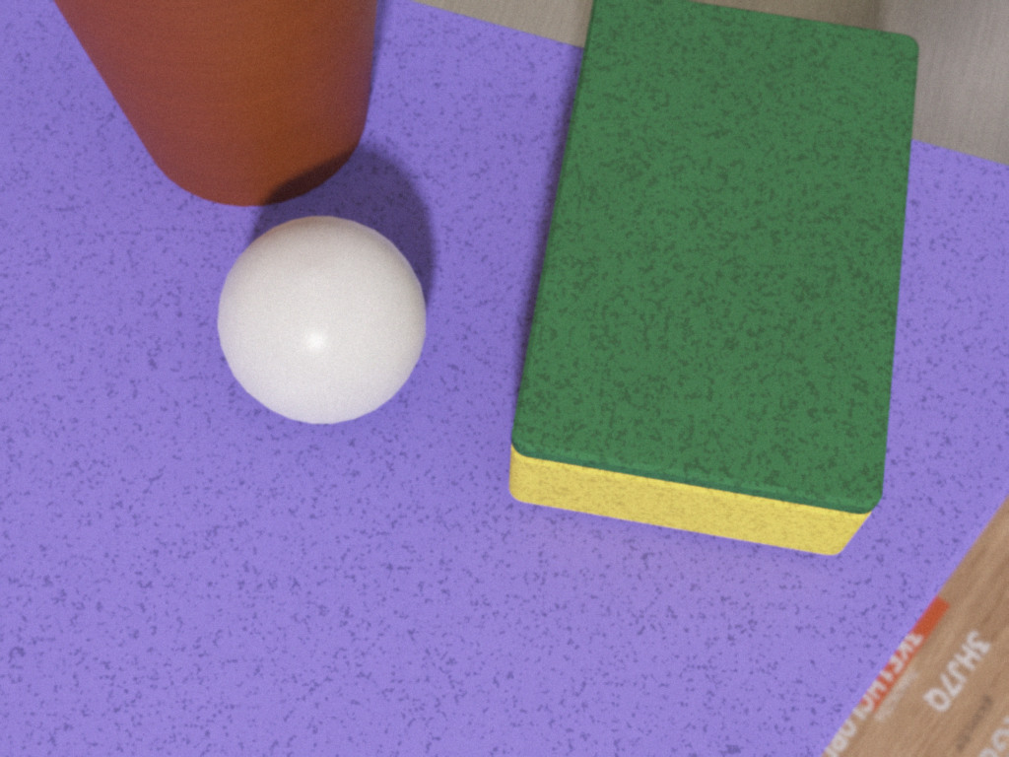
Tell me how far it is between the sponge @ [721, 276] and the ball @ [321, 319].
about 0.081 m
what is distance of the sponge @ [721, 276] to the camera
about 0.304 m
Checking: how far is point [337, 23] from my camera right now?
about 0.292 m
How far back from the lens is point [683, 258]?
about 0.306 m
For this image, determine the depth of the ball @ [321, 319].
about 0.292 m
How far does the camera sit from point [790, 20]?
about 0.329 m
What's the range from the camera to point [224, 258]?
about 0.343 m
